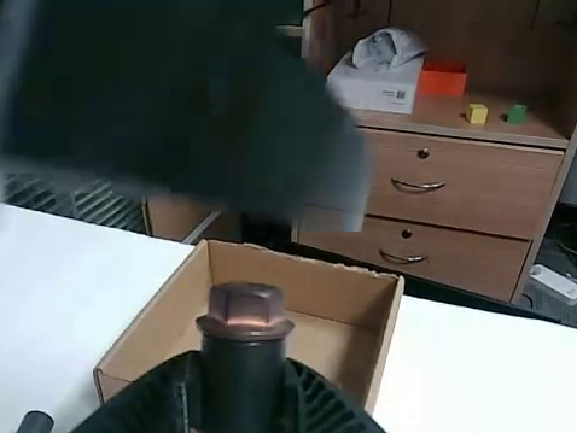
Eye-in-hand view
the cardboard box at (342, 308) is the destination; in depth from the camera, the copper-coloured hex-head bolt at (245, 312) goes farther
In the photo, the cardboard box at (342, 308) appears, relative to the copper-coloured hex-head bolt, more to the right.
